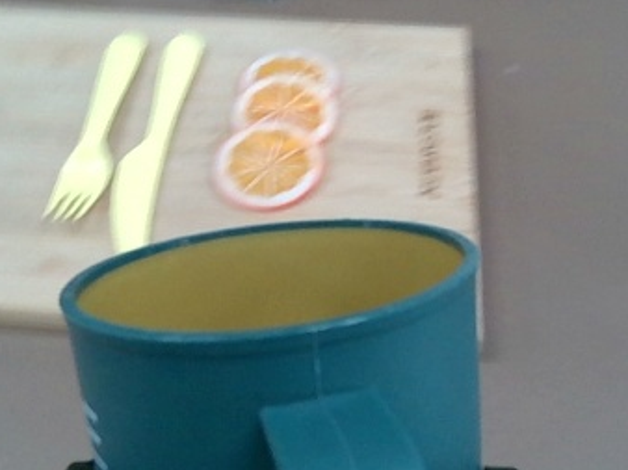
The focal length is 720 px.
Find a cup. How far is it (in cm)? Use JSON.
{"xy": [279, 374], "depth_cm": 10.8}
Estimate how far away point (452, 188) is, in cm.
38.1
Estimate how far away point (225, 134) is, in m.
0.405
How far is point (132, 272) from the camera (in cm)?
15.6
